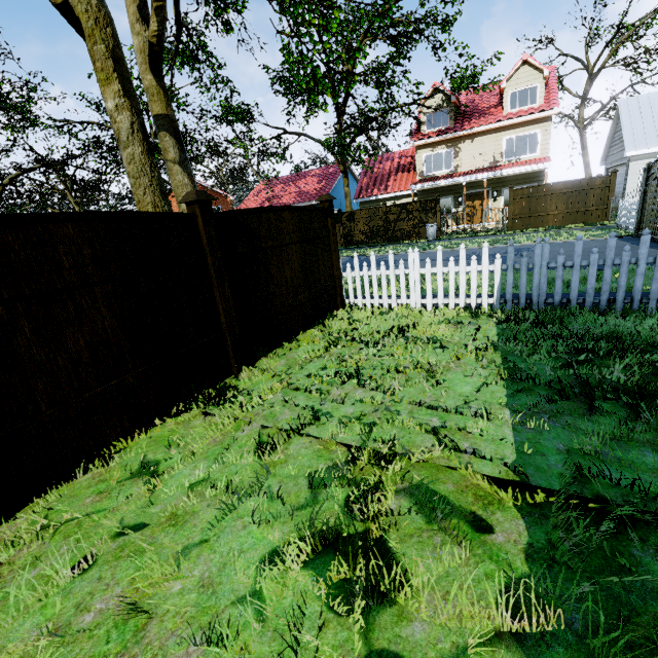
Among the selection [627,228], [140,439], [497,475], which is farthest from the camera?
[627,228]

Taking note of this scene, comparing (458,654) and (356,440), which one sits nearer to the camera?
(458,654)

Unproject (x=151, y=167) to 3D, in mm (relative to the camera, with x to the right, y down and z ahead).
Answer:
(-2744, -2505, 5090)

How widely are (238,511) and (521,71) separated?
26.6m

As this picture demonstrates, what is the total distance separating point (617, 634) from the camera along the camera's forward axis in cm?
124

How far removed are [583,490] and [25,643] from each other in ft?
10.1

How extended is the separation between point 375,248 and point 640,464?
19094mm

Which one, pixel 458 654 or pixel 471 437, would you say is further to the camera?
pixel 471 437

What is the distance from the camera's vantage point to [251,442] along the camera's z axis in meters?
2.85

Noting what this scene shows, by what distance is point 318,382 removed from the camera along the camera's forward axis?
150 inches

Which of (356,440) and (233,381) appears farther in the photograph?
(233,381)

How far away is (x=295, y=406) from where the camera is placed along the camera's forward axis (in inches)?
132

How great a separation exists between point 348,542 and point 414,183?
24013 millimetres

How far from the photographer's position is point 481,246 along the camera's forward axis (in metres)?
15.6

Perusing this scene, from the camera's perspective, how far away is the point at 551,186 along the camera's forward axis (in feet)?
57.1

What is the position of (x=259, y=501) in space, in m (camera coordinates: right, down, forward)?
(-0.47, 1.17, 2.24)

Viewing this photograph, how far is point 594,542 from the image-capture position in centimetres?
168

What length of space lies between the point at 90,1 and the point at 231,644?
697 cm

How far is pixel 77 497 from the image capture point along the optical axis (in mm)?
2500

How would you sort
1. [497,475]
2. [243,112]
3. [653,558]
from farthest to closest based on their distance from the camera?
[243,112], [497,475], [653,558]

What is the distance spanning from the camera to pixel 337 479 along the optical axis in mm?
2316

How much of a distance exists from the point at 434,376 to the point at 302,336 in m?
2.57

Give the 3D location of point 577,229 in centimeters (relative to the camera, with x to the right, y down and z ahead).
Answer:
(1224, -489, 1622)
